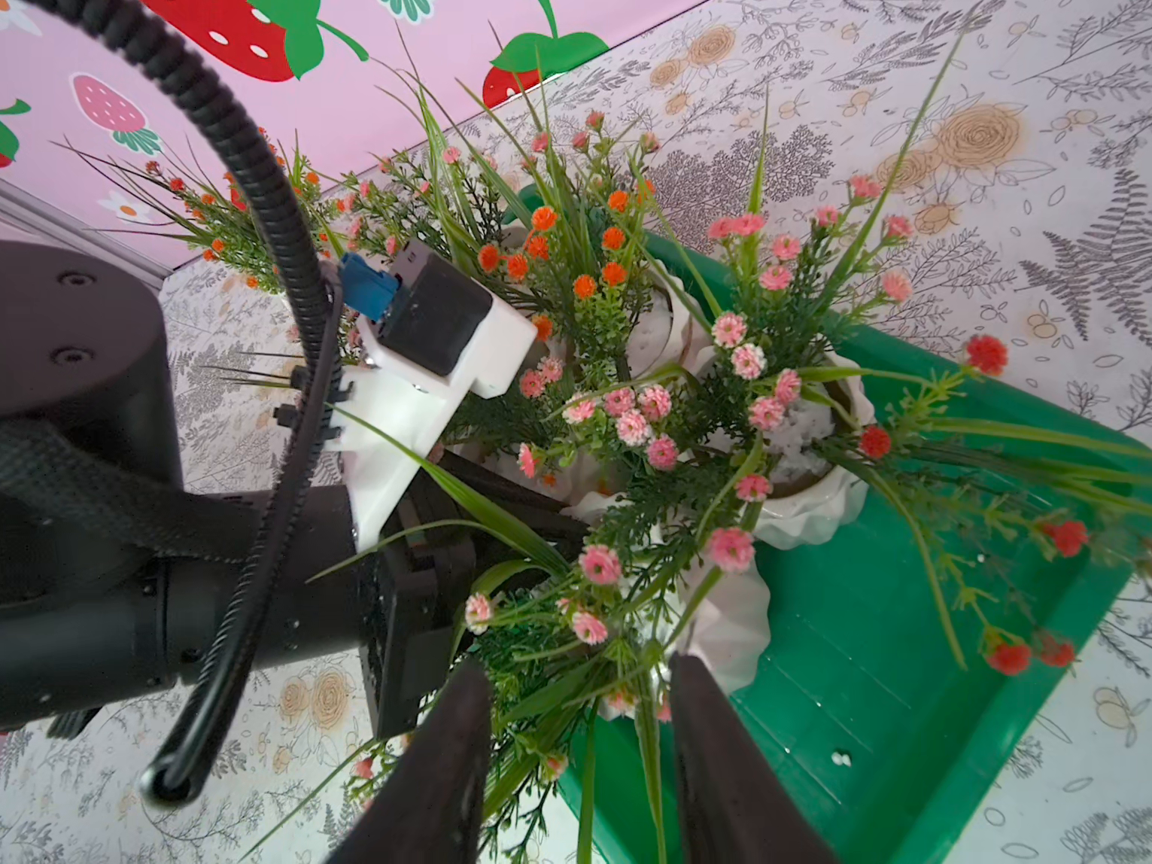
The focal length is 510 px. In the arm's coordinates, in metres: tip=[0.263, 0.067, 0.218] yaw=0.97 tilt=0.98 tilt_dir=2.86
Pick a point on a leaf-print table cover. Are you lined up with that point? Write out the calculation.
Leaf-print table cover: pixel (1103, 197)
Where the gripper would land if lowered vertically: (743, 677)
Offset right in the image ≈ 0.211 m
Offset up in the image ≈ 0.215 m
Image right, in the arm's axes = (cos(yaw), sin(yaw)) = (cos(0.97), sin(0.97)) = (0.565, 0.825)
Image up, in the arm's axes = (-sin(yaw), cos(yaw)) = (-0.825, 0.565)
Move = offset right × image right + offset up × image up = 0.211 × (0.565, 0.825) + 0.215 × (-0.825, 0.565) = (-0.058, 0.296) m
New position = tip + move = (0.263, 0.067) + (-0.058, 0.296) = (0.205, 0.363) m
Distance to move = √((-0.058)² + 0.296²) = 0.302 m
Lined up (within 0.02 m)? 0.302 ≥ 0.02, so no
